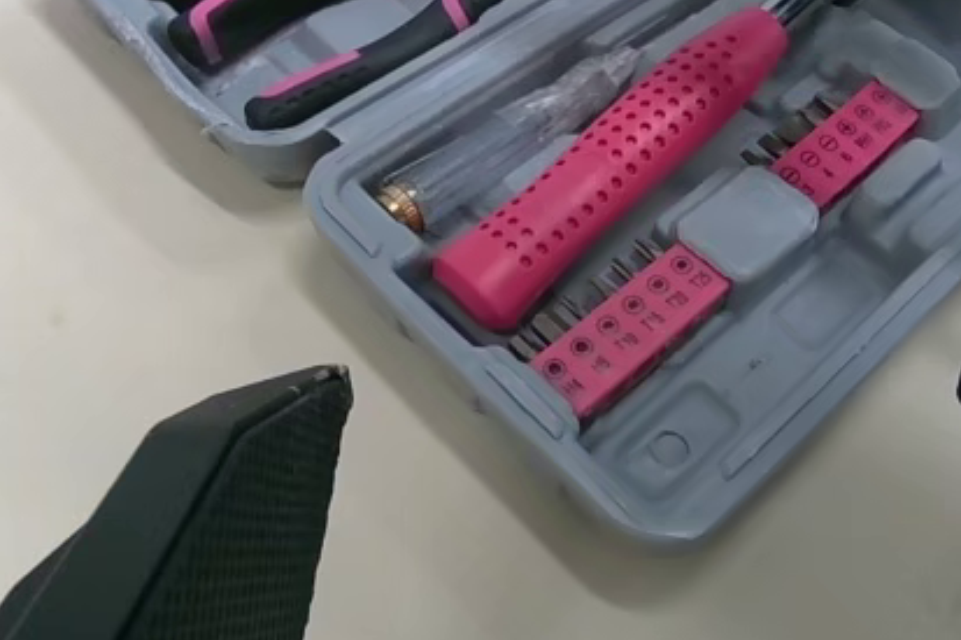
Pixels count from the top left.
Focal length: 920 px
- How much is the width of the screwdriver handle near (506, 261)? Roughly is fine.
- ~19 millimetres
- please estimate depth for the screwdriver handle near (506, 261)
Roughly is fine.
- ~194 millimetres
